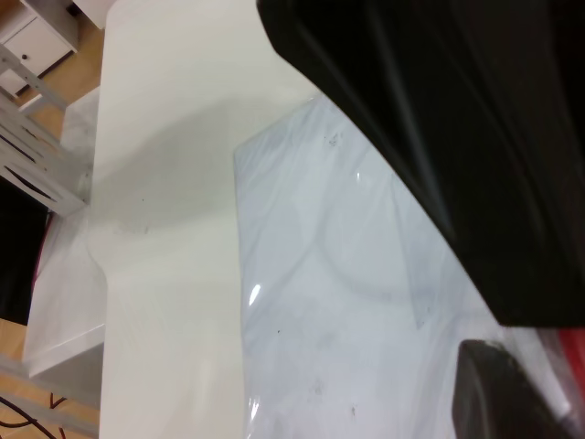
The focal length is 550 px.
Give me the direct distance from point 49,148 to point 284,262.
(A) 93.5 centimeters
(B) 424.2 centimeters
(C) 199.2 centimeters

(A) 93.5 centimeters

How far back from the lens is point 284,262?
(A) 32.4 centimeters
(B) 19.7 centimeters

(A) 32.4 centimeters

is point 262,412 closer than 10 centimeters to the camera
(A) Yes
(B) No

(B) No

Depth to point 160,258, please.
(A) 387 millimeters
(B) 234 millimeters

(A) 387 millimeters

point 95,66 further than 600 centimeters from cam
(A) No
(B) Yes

(A) No

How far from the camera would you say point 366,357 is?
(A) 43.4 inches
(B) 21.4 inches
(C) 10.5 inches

(C) 10.5 inches

